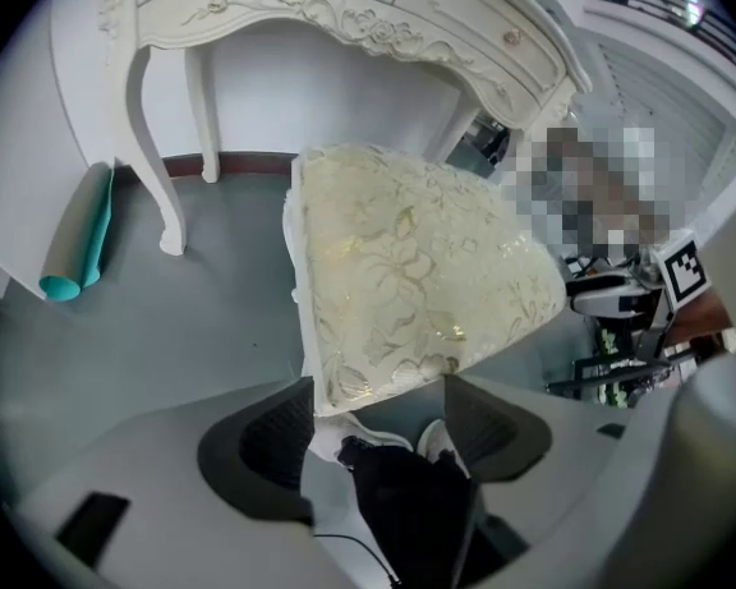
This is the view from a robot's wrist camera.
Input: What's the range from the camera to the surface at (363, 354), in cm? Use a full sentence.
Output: The distance from the camera to the surface at (363, 354) is 8.6 centimeters.
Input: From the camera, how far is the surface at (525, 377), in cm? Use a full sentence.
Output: The surface at (525, 377) sits 61.5 centimeters from the camera.
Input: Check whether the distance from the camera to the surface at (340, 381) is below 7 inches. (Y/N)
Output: Y
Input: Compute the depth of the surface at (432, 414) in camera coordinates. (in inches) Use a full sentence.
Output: The surface at (432, 414) has a depth from the camera of 18.9 inches.
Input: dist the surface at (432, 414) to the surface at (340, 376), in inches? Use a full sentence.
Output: The 3D distance between the surface at (432, 414) and the surface at (340, 376) comes to 21.2 inches.
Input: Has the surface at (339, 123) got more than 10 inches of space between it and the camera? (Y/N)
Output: Y
